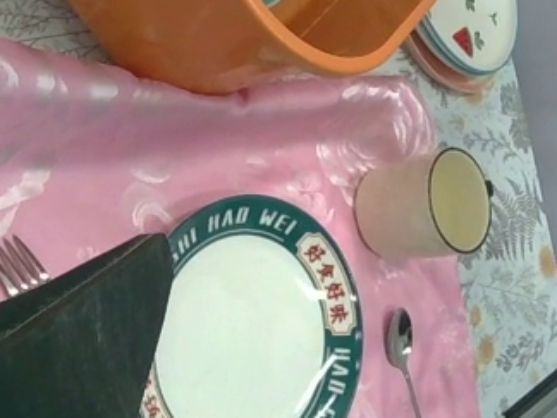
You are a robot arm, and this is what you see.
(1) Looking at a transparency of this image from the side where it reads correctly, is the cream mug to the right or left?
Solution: Right
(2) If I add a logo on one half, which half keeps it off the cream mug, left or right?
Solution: Left
